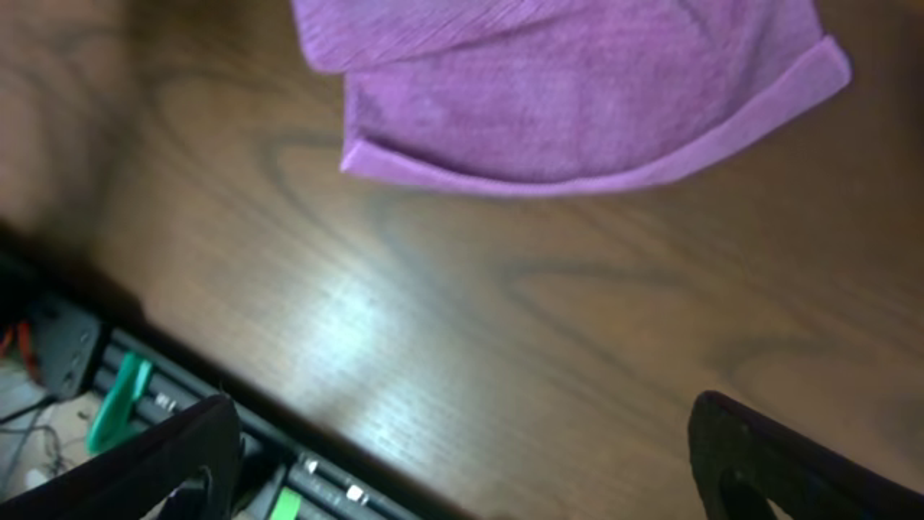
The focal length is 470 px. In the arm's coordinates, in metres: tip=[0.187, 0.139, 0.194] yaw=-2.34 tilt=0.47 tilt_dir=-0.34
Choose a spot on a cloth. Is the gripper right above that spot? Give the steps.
Cloth: pixel (524, 98)
Spot straight below the gripper: (527, 311)
Gap right in the picture ≈ -0.001 m
Gap up in the picture ≈ 0.132 m
Picture right, in the arm's axes = (cos(yaw), sin(yaw)) = (cos(-2.34), sin(-2.34)) = (-0.696, -0.718)
Picture up, in the arm's axes = (-sin(yaw), cos(yaw)) = (0.718, -0.696)
Move = gap right · picture right + gap up · picture up = -0.001 · (-0.696, -0.718) + 0.132 · (0.718, -0.696) = (0.095, -0.091) m
Target = tip + move = (0.187, 0.139) + (0.095, -0.091) = (0.282, 0.048) m
Distance to move = √(0.095² + (-0.091)²) = 0.132 m
Lined up (within 0.02 m)? 0.132 ≥ 0.02, so no
